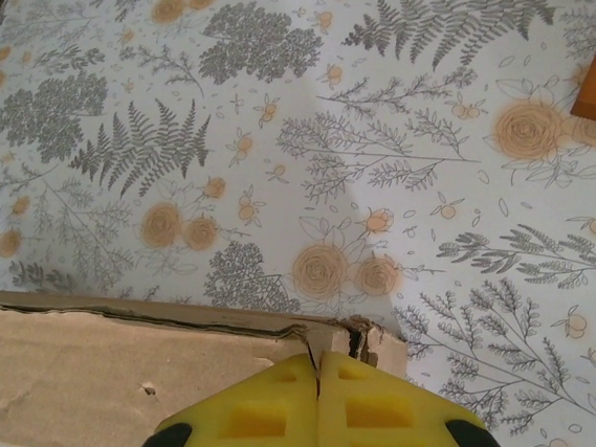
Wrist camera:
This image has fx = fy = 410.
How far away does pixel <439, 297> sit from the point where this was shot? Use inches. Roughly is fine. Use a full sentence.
From the lens, pixel <439, 297> is about 10 in away.
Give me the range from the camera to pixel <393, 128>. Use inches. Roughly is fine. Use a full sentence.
The distance between the lens and pixel <393, 128> is 12 in.
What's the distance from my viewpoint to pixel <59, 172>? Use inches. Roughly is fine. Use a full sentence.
The image puts pixel <59, 172> at a depth of 16 in.
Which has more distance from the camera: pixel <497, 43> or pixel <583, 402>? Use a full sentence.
Between pixel <583, 402> and pixel <497, 43>, the more distant from the lens is pixel <497, 43>.
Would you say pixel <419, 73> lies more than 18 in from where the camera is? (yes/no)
no
